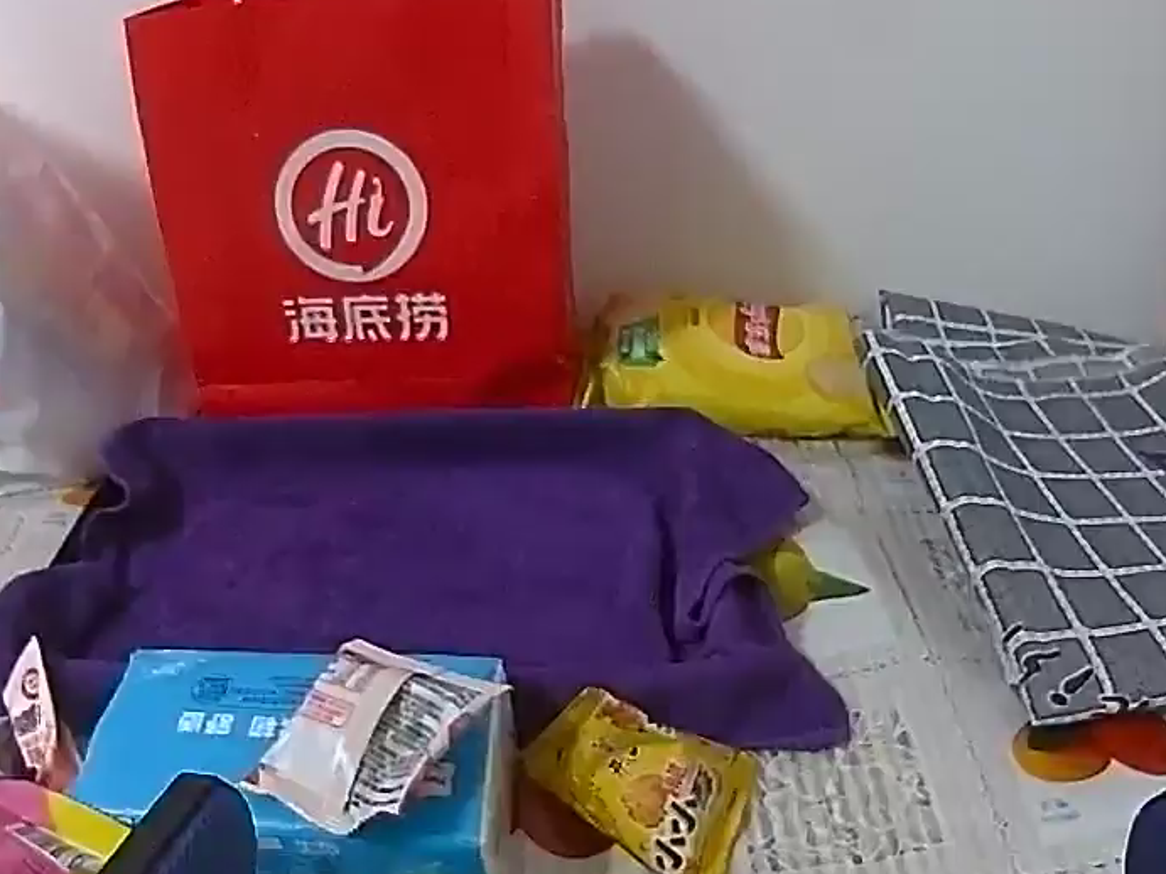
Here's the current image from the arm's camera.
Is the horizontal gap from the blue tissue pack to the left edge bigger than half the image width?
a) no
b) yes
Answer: a) no
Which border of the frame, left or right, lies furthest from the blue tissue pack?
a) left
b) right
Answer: b) right
